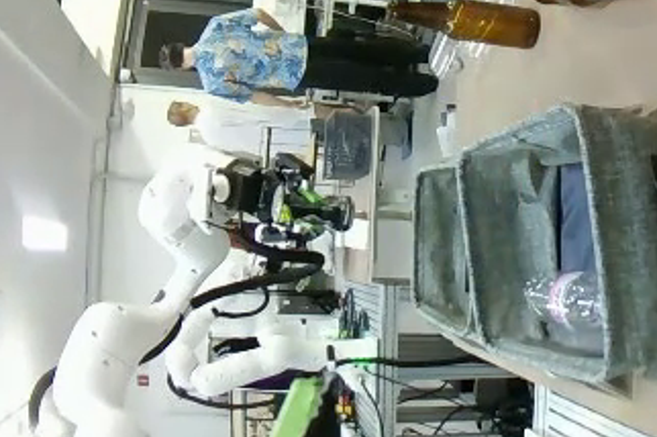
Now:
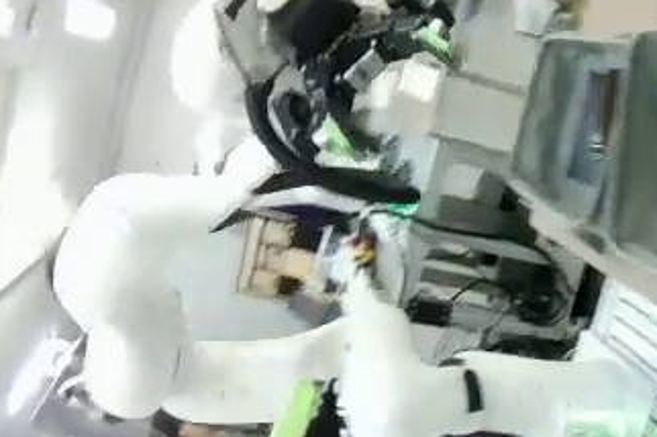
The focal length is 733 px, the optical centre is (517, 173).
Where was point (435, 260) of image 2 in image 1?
[414, 400]
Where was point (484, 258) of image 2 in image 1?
[462, 386]
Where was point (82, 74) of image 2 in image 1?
[48, 289]
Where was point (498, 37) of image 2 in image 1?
hidden
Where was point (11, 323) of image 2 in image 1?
out of view
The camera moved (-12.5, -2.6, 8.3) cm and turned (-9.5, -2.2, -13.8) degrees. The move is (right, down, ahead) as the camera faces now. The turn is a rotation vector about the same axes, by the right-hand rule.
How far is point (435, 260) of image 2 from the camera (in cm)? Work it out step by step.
In image 1: (414, 400)
Lens distortion: too large to triangulate
Depth by eye ≈ 270.7 cm
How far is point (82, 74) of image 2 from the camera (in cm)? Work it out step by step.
In image 1: (48, 289)
Lens distortion: too large to triangulate
Depth by eye ≈ 403.1 cm
